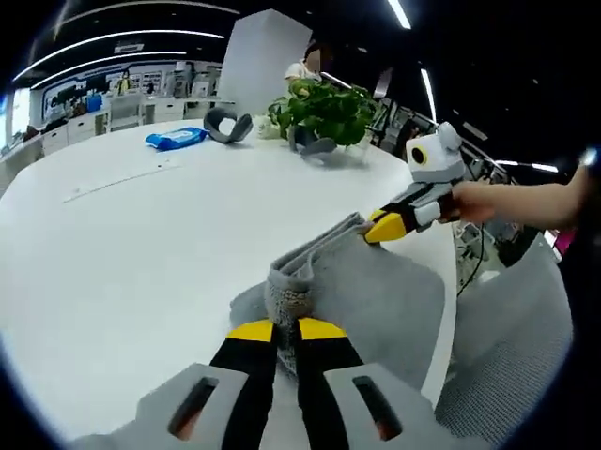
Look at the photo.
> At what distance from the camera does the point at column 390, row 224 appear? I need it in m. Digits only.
0.202
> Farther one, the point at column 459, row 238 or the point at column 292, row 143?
point at column 459, row 238
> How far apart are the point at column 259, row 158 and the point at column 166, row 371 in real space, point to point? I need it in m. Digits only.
0.483
